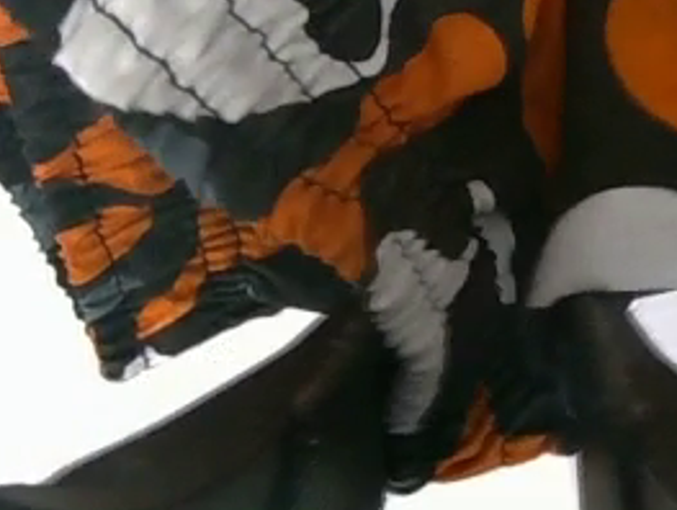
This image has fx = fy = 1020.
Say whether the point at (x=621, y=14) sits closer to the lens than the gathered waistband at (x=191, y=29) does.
Nope

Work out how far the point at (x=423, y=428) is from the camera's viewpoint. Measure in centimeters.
Its depth is about 12.8 cm.

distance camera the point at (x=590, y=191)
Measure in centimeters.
Estimated at 13.8 cm.

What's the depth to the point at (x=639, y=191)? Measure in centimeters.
13.9 cm or so.

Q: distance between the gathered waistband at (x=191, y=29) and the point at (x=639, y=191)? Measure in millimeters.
That's roughly 71 mm.

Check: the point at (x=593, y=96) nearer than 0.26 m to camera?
Yep

